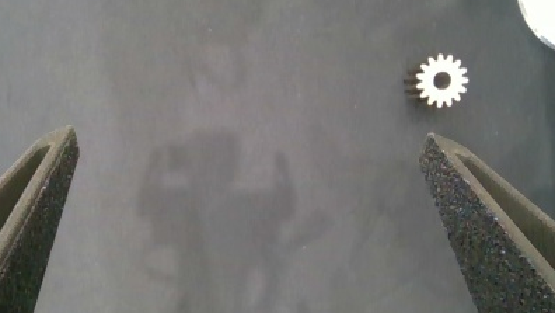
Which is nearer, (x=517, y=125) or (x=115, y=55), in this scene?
(x=115, y=55)

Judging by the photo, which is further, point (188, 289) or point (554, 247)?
point (188, 289)

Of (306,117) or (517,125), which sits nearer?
(306,117)

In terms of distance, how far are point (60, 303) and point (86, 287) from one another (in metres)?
0.028

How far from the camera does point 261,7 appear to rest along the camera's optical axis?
387mm

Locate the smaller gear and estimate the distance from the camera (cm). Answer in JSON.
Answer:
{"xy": [442, 80], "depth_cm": 39.9}

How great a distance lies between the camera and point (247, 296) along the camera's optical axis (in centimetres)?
40.5

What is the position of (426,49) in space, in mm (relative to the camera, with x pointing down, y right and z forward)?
(-92, 126, 413)

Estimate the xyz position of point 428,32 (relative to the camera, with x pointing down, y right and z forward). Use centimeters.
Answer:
(-10.6, 12.7, 41.2)

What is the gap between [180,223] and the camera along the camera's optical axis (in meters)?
0.390

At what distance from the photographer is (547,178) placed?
0.439m

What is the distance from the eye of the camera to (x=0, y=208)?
8.6 centimetres

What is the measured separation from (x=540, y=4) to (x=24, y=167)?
0.446 metres

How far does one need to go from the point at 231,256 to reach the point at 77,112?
0.183 m

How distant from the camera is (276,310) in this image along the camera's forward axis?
0.410 m

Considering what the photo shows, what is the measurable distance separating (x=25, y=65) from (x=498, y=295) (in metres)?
0.380

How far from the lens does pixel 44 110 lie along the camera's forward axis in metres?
0.363

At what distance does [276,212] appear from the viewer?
1.323 feet
